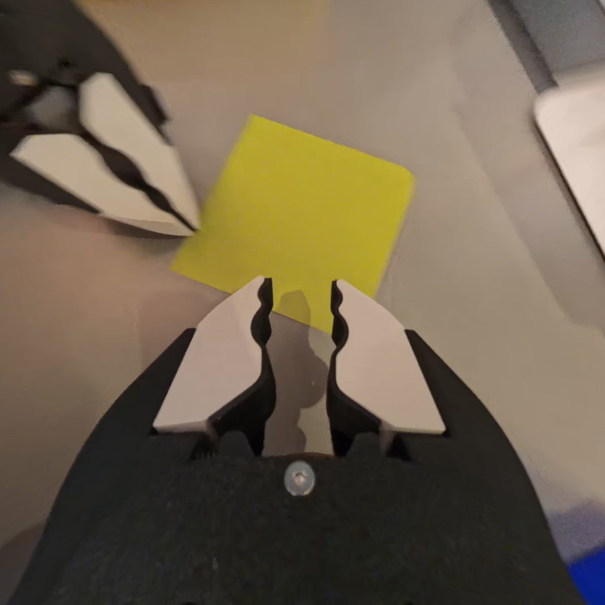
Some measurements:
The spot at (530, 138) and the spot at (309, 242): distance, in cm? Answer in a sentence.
Taking depth into account, the spot at (530, 138) and the spot at (309, 242) are 22.6 cm apart.
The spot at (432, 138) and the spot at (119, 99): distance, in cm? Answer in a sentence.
Taking depth into account, the spot at (432, 138) and the spot at (119, 99) are 23.6 cm apart.
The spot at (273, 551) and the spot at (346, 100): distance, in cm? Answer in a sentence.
Taking depth into account, the spot at (273, 551) and the spot at (346, 100) are 29.5 cm apart.
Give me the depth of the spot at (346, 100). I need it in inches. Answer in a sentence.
Relative to the camera, the spot at (346, 100) sits at a depth of 9.0 in.
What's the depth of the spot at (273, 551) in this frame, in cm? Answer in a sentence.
The distance between the lens and the spot at (273, 551) is 4.1 cm.
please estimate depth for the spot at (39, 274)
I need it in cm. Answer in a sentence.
Looking through the camera, the spot at (39, 274) is about 18.9 cm away.
